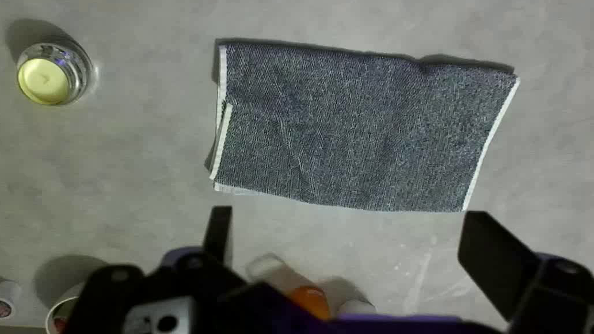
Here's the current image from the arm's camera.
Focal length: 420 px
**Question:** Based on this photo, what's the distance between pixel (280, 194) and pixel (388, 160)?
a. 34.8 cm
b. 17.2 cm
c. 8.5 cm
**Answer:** b

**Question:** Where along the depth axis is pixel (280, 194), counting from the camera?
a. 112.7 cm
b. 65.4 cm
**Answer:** b

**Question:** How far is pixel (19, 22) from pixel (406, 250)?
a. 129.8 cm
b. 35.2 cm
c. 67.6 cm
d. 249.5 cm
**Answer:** c

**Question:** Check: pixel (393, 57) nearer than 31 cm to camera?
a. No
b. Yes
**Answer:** a

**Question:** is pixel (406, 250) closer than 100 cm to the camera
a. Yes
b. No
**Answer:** a

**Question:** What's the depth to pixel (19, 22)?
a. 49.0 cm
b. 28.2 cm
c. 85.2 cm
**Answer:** a

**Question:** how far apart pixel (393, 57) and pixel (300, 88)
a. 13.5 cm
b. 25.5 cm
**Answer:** a

